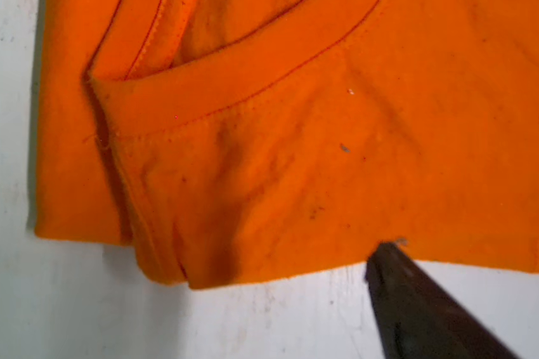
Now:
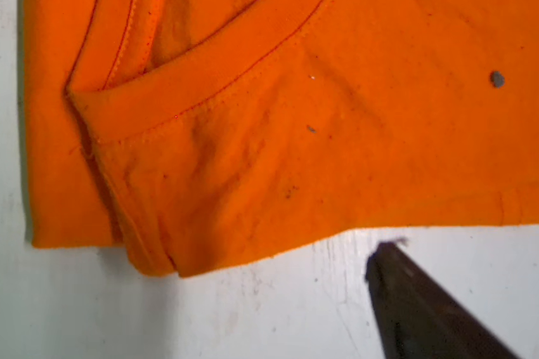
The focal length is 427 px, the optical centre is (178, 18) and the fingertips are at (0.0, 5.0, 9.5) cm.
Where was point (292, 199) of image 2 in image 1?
[317, 220]
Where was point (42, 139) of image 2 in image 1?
[55, 125]
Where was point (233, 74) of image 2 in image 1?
[268, 79]
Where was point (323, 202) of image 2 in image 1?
[349, 226]
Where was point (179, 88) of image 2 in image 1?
[209, 88]
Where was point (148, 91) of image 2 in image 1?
[175, 87]
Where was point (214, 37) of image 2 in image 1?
[250, 37]
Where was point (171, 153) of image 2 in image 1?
[193, 156]
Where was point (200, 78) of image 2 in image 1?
[232, 79]
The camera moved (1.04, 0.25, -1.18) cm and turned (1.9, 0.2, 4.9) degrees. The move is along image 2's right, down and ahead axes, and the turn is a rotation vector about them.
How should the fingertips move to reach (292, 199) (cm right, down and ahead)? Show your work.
In image 1: (317, 220)
Lens distortion: small
With the camera's turn undone = (317, 220) rotated by (-1.9, -0.2, -4.9) degrees = (335, 224)
Shift in x = 335 - 292 = 43 px
Pixels from centre = 335 - 178 = 157 px
Depth = (focal length · move right - pixels from centre · move ahead) / shift = (427 · 1.04 - 157 · (-1.18)) / 43 = (444.08 - (-185.26)) / 43 = 629.34 / 43 = 14.6 cm
Right of the camera ≈ 3.9 cm
Down from the camera ≈ 5.8 cm
From the fingertips = (right, down, depth) - fingertips = (3.9, 5.8, 14.6) - (0.0, 5.0, 9.5) = (3.9, 0.8, 5.1) cm
Between the fingers? no
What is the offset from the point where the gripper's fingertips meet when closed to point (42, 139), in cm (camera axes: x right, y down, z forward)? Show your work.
In image 1: (55, 125)
Lens distortion: small
With the camera's turn undone = (55, 125) rotated by (-1.9, -0.2, -4.9) degrees = (63, 151)
Shift in x = 63 - 42 = 21 px
Pixels from centre = 63 - 178 = -115 px
Depth = (focal length · move right - pixels from centre · move ahead) / shift = (427 · 1.04 - (-115) · (-1.18)) / 21 = (444.08 - 135.7) / 21 = 308.38 / 21 = 14.7 cm
Right of the camera ≈ -4.7 cm
Down from the camera ≈ 3.9 cm
From the fingertips = (right, down, depth) - fingertips = (-4.7, 3.9, 14.7) - (0.0, 5.0, 9.5) = (-4.7, -1.1, 5.2) cm
Between the fingers? no
